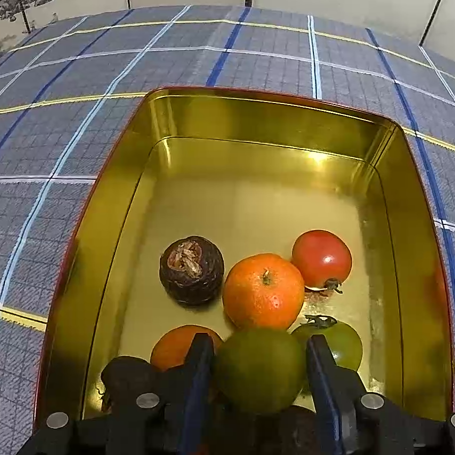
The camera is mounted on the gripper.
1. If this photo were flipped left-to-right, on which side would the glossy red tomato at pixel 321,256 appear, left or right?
left
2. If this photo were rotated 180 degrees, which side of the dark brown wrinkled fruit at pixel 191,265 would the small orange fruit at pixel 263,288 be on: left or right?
left
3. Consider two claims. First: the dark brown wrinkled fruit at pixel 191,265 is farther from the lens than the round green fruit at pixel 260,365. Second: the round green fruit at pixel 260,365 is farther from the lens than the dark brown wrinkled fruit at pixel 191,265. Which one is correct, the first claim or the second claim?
the first claim
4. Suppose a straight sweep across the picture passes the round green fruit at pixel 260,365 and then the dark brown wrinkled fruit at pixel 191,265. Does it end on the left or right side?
left
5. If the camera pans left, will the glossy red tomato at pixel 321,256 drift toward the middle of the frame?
no
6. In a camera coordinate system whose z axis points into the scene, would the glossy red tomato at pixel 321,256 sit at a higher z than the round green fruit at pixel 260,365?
yes
